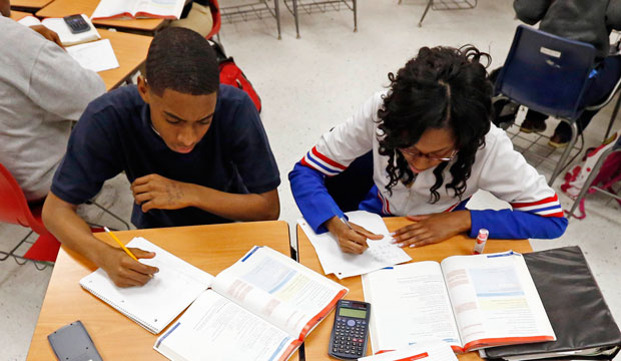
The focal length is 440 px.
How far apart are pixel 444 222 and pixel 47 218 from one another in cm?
112

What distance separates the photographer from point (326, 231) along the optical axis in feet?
4.16

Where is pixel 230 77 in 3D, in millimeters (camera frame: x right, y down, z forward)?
(-454, -585, 2490)

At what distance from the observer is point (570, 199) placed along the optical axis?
240 centimetres

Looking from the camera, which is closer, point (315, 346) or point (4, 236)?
point (315, 346)

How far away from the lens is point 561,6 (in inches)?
88.7

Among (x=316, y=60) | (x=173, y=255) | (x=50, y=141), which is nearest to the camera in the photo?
(x=173, y=255)

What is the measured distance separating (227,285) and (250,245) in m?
0.16

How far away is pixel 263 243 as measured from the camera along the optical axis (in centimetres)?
122

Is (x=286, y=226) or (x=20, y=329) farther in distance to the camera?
(x=20, y=329)

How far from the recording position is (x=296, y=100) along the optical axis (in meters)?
3.09

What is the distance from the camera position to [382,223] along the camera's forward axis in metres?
1.29

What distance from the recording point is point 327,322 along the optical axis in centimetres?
104

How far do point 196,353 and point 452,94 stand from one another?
83 cm

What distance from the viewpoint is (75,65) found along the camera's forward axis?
5.40 feet

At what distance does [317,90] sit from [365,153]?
186cm

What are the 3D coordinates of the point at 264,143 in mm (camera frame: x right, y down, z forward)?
(-135, -108, 1293)

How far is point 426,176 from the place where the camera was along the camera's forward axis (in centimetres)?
129

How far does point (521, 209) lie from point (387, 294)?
504mm

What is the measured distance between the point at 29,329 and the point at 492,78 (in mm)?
2652

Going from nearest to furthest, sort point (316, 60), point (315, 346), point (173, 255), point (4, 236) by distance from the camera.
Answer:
point (315, 346) < point (173, 255) < point (4, 236) < point (316, 60)

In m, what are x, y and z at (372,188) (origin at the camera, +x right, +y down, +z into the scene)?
(0.22, 0.03, 1.53)

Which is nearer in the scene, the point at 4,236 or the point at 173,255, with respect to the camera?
the point at 173,255
